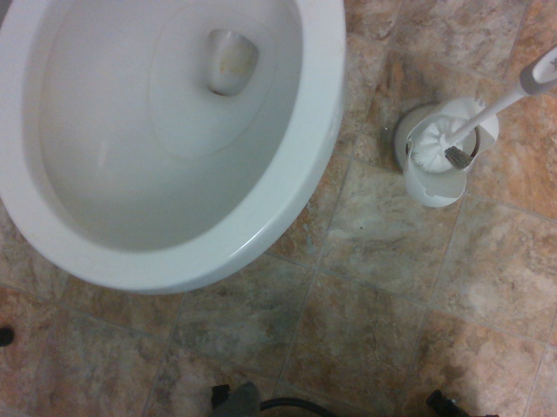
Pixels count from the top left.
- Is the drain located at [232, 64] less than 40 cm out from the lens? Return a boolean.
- false
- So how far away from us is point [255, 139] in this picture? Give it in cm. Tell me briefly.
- In this image, the depth of point [255, 139] is roughly 63.0 cm.
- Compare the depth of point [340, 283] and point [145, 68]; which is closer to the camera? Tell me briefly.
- Comparing how far point [340, 283] and point [145, 68] are from the camera, the nearer is point [145, 68].
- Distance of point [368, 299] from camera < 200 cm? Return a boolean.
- true
